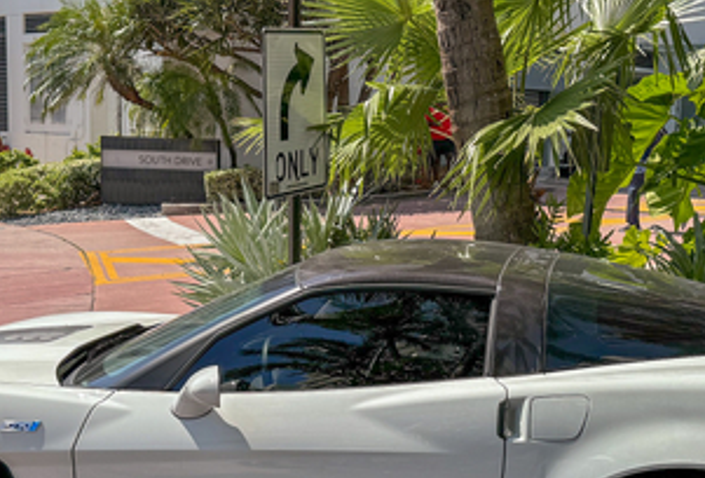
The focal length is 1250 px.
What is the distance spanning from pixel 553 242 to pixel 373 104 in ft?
4.70

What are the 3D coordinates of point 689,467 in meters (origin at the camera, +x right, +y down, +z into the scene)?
(0.99, 0.67, 3.63)

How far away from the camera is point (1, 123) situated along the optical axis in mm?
31559

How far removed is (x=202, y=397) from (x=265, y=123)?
2383 millimetres

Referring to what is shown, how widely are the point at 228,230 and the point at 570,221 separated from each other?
2222 millimetres

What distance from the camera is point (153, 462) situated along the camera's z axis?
4009 millimetres

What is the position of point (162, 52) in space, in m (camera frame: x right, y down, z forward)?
(-3.33, -3.27, 22.02)

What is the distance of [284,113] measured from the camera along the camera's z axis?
6.26m

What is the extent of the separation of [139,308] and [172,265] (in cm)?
327

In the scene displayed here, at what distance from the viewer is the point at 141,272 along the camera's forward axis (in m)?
14.0

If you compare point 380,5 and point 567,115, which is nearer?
point 567,115

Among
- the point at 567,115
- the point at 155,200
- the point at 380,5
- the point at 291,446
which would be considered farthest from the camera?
the point at 155,200

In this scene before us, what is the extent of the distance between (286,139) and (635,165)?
2807mm

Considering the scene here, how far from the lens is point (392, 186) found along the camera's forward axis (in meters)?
23.8

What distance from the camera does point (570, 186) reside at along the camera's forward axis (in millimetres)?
7854

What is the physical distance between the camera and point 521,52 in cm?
742

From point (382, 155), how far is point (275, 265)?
931mm

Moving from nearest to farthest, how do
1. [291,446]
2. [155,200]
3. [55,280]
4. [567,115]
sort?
[291,446] → [567,115] → [55,280] → [155,200]

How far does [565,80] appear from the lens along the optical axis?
7.57 meters

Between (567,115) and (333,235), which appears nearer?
(567,115)

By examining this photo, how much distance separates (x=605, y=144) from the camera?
7285 millimetres

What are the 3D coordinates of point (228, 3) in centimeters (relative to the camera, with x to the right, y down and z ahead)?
(-201, -381, 2034)

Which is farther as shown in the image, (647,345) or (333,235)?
(333,235)
